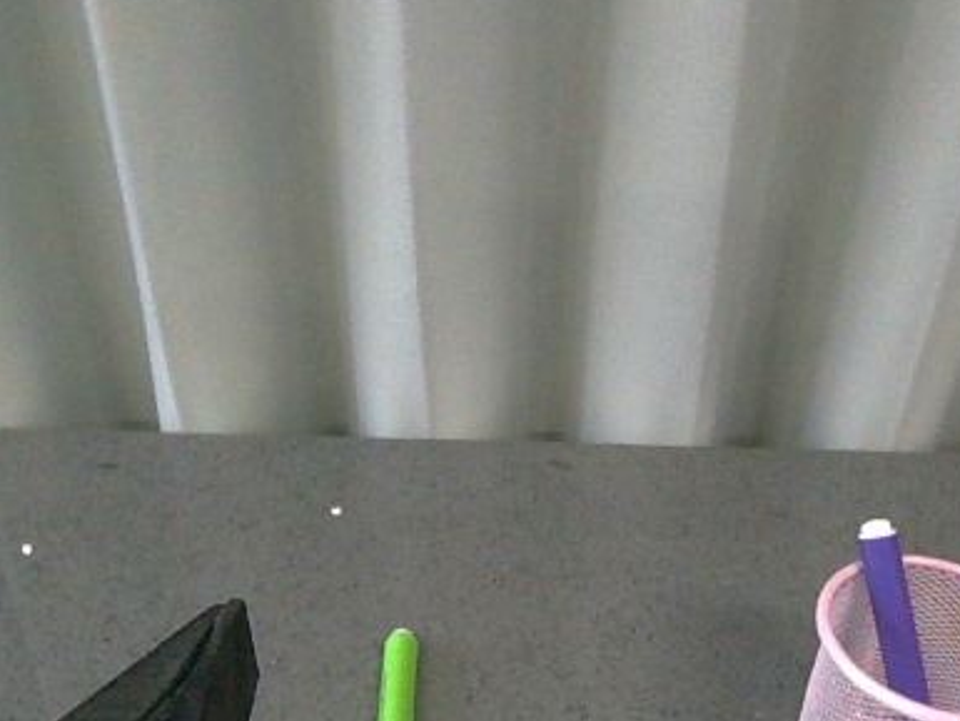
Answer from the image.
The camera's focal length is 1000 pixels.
**The purple pen: left or right of the hand?
A. right B. left**
A. right

**In the wrist camera image, what side-to-side and up-down translation aligns the tool tip with the green marker?
A. 3.2 in to the left / 10.1 in up B. 3.2 in to the right / 10.1 in down C. 3.2 in to the right / 10.1 in up D. 3.2 in to the left / 10.1 in down**
D. 3.2 in to the left / 10.1 in down

**find the forward offset of the purple pen from the fingertips along the gripper's pointing direction
A. 15.3 in B. 9.4 in**
B. 9.4 in

**What's the along-axis gap between the gripper tips and the green marker?
A. 6.0 in B. 3.5 in C. 10.1 in D. 2.1 in**
C. 10.1 in

